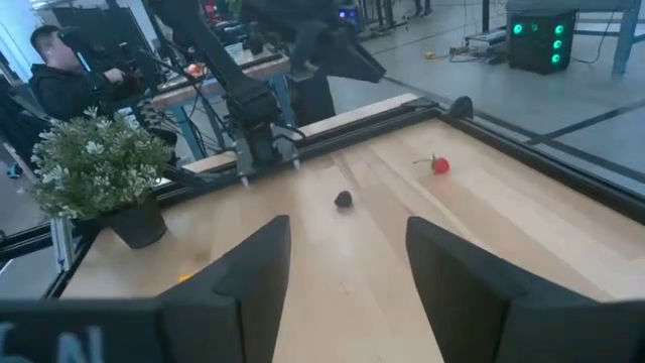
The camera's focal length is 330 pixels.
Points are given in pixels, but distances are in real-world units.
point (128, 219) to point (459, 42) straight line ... 438 cm
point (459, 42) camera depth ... 399 cm
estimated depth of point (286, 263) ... 10 cm
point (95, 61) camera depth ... 160 cm
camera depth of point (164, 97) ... 164 cm
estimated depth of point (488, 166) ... 49 cm
